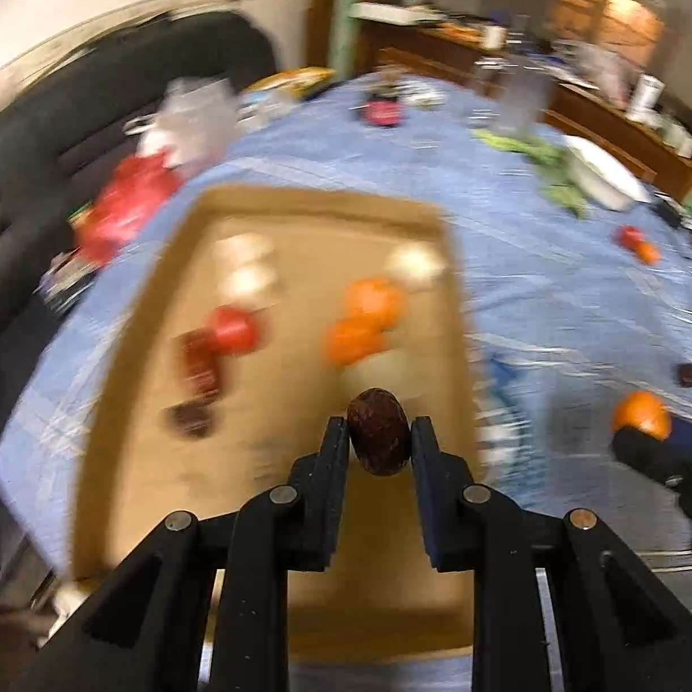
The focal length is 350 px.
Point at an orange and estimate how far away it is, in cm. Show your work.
Pixel: (373, 300)
Opposite edges: (346, 289), (402, 313)
Span in pixels = √((402 − 346)² + (313 − 289)²) = 61 px
True span ≈ 4.0 cm
Depth = focal length × true span / span in pixels = 350 × 4.0 / 61 = 23.0 cm
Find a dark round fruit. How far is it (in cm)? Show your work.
Pixel: (376, 420)
Opposite edges: (365, 390), (393, 473)
Span in pixels = √((393 − 365)² + (473 − 390)²) = 88 px
True span ≈ 3.1 cm
Depth = focal length × true span / span in pixels = 350 × 3.1 / 88 = 12.3 cm
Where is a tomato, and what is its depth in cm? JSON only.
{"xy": [237, 330], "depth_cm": 19.1}
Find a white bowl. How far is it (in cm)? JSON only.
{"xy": [597, 174], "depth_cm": 36.6}
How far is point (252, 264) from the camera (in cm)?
22.8
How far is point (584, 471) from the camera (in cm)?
20.6
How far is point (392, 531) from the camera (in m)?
0.167
